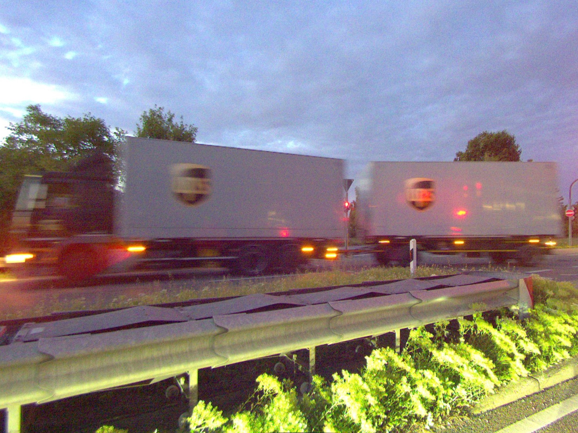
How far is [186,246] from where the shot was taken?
11.2 metres

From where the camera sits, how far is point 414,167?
13.6 meters

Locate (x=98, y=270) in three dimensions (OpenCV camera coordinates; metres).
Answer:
(-5.08, 1.40, 9.70)

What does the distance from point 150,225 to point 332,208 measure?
19.7 ft

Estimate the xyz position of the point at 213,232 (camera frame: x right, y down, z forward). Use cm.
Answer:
(-229, 46, 1093)

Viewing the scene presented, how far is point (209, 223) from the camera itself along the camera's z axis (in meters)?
10.9

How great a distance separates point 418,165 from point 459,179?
169 cm

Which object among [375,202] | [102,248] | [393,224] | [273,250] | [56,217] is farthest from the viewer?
[375,202]

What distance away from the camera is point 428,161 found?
1370 centimetres

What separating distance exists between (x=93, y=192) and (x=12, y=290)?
3674mm

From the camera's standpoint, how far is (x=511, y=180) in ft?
44.5

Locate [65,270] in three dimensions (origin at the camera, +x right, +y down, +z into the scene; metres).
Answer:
(-5.89, 1.36, 9.59)

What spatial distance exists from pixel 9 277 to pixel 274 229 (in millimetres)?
8425

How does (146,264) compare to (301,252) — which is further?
(301,252)

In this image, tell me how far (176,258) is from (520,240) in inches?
517

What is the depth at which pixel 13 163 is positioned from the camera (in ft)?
52.5

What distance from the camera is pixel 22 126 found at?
15.6 m

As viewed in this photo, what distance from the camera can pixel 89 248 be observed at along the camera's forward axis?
1036cm

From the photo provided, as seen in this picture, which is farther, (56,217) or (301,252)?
(301,252)

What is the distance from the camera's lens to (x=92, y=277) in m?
9.69

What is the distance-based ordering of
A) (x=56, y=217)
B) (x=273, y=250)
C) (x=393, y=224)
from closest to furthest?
(x=56, y=217)
(x=273, y=250)
(x=393, y=224)

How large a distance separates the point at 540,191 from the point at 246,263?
38.1 feet

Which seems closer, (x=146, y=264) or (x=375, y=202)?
(x=146, y=264)
